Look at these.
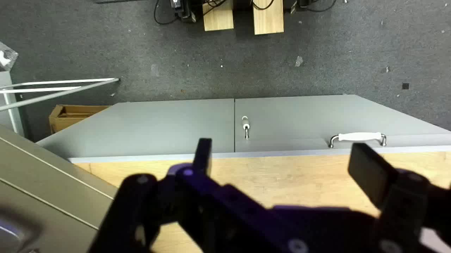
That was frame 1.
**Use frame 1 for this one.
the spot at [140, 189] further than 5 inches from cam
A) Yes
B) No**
B

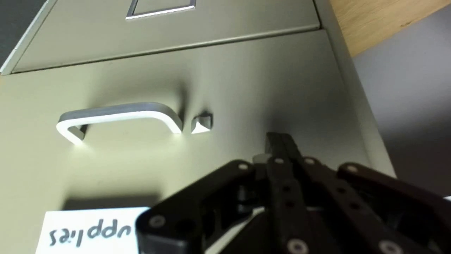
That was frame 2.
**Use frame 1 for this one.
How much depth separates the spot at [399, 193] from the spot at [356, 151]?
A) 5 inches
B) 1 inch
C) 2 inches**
C

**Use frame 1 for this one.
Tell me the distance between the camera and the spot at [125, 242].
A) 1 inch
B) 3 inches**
B

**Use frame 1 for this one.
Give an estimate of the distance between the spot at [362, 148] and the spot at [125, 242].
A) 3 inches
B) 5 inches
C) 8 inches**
B

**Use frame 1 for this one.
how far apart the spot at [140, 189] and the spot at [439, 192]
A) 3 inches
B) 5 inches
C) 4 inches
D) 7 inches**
B

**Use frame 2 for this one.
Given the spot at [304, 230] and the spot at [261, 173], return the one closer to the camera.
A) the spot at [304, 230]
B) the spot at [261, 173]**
A

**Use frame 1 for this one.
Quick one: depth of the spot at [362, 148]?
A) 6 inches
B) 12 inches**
A

